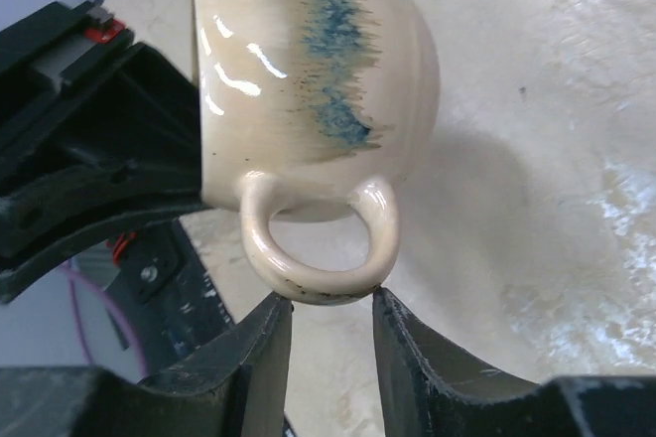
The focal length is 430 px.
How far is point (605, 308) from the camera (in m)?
0.22
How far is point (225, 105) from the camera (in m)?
0.12
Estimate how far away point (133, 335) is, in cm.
40.6
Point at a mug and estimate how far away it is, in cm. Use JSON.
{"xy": [320, 65], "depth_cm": 11.8}
